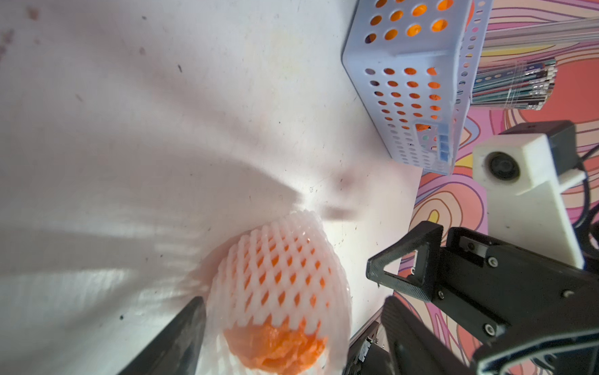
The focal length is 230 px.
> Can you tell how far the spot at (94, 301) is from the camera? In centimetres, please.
8.2 centimetres
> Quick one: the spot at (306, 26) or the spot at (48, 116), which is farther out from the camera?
The spot at (306, 26)
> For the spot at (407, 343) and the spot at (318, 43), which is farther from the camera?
The spot at (318, 43)
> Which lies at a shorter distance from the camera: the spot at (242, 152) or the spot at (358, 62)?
The spot at (242, 152)
